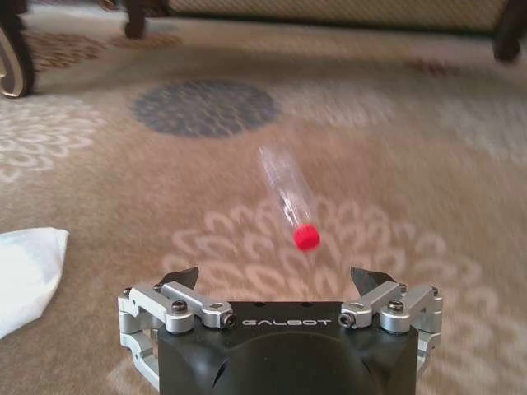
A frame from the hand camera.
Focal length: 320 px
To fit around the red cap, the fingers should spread 30 millimeters.
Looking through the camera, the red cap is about 393 millimeters away.
